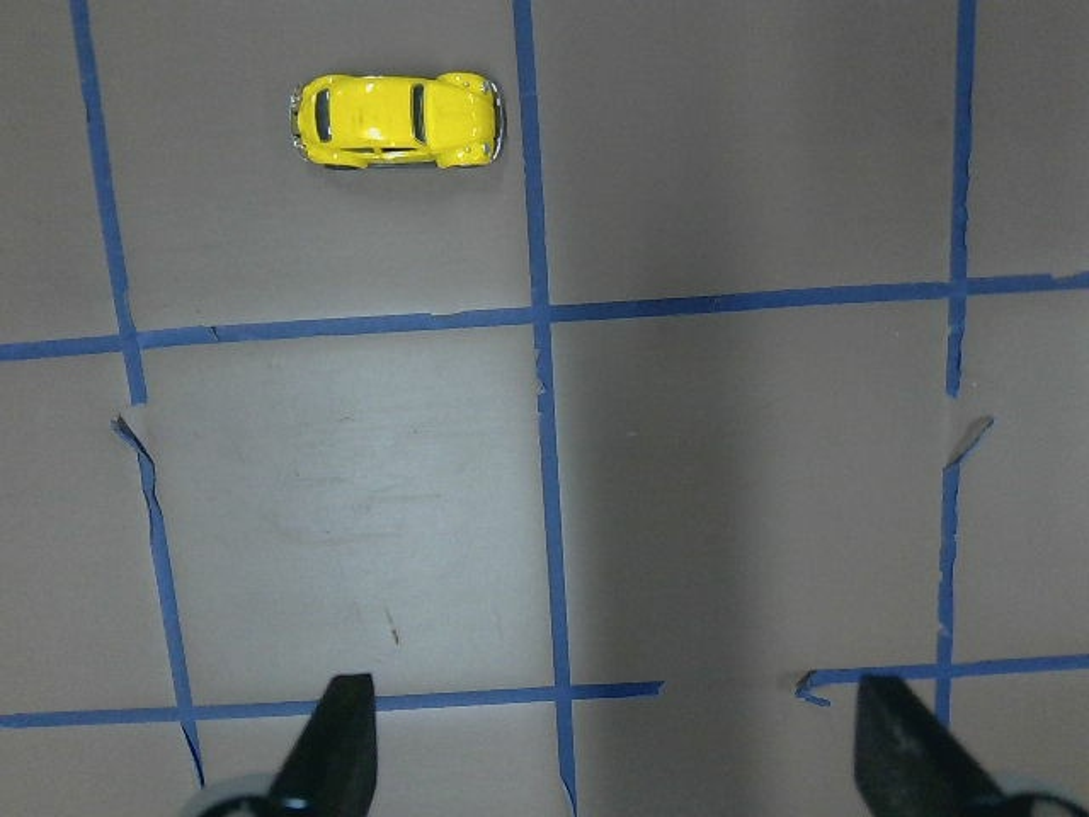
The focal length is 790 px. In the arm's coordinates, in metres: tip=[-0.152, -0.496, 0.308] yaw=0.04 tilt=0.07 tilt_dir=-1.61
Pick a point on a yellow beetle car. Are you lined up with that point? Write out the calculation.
Yellow beetle car: at (353, 123)
Going straight down, the gripper lands at: (573, 417)
Error right in the image ≈ -0.116 m
Error up in the image ≈ 0.163 m
Image right, in the arm's axes = (cos(yaw), sin(yaw)) = (cos(0.04), sin(0.04)) = (0.999, 0.040)
Image up, in the arm's axes = (-sin(yaw), cos(yaw)) = (-0.040, 0.999)
Move = error right × image right + error up × image up = -0.116 × (0.999, 0.040) + 0.163 × (-0.040, 0.999) = (-0.122, 0.158) m
Target = tip + move = (-0.152, -0.496) + (-0.122, 0.158) = (-0.274, -0.338) m
Distance to move = √((-0.122)² + 0.158²) = 0.200 m
Lined up (within 0.02 m)? 0.200 ≥ 0.02, so no
